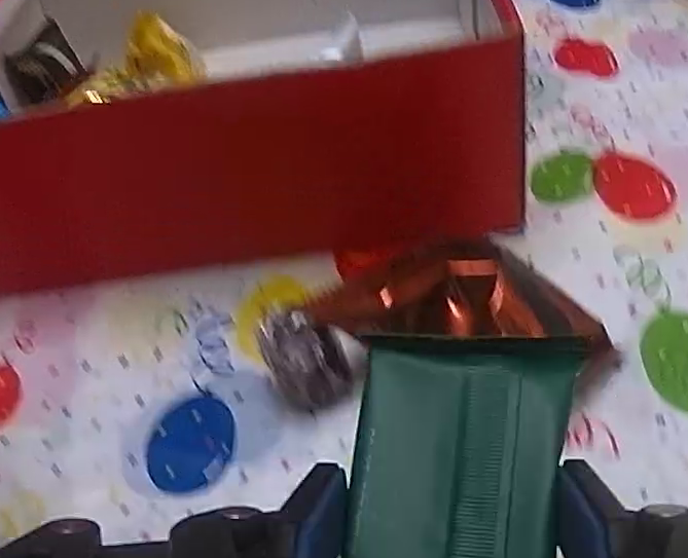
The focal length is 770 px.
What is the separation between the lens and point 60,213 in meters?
0.324

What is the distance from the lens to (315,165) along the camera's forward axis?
309mm

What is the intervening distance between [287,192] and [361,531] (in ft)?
0.707

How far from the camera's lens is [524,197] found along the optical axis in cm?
33.1

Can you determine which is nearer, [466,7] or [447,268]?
[447,268]

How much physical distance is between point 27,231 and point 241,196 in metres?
0.104

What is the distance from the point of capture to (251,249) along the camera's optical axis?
0.349 m

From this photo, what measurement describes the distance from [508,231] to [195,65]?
0.751 feet

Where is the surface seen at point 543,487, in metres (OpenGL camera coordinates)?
(0.033, -0.035, -0.121)

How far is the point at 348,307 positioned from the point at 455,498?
0.521 feet

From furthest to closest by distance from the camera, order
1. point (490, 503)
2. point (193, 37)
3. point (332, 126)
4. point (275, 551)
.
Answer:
point (193, 37), point (332, 126), point (490, 503), point (275, 551)

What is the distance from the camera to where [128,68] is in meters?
0.451

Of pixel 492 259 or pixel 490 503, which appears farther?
pixel 492 259

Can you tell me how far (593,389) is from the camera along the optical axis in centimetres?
28.2

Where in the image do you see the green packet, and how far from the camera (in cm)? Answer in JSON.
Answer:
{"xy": [454, 526], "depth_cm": 11.9}

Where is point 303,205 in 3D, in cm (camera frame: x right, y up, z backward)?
(-1.7, 3.1, -32.7)

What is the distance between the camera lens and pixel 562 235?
338 millimetres

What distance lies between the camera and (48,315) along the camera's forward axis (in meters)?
0.356
